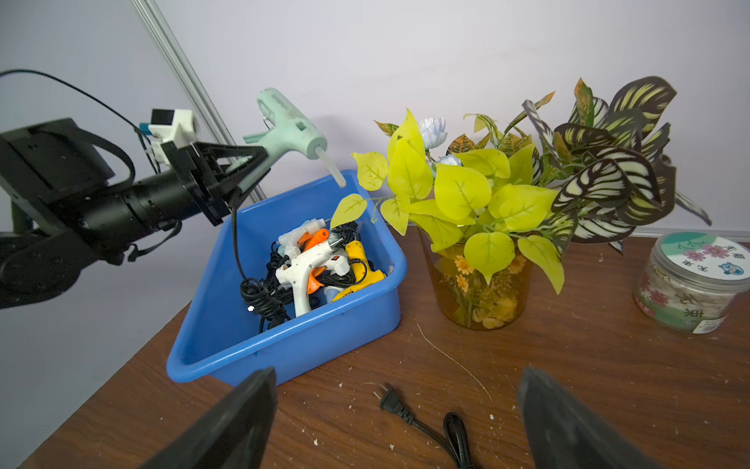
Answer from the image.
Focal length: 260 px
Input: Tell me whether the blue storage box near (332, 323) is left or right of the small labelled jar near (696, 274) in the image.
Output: left
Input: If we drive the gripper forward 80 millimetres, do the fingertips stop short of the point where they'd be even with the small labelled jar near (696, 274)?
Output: yes
